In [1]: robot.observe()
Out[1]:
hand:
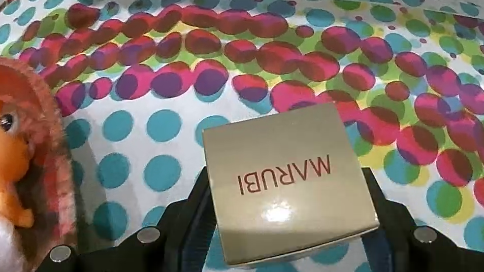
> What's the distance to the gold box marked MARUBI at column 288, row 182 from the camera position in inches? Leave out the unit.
3.3
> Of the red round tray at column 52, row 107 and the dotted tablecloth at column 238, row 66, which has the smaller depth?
red round tray
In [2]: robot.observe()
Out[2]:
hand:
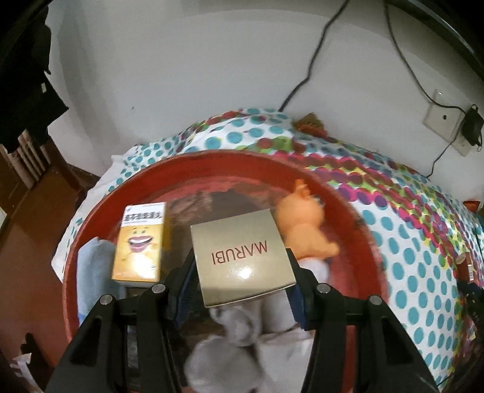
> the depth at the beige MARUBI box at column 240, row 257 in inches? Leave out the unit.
3.3
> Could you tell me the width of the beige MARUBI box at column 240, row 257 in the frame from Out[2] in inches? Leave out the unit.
1.7
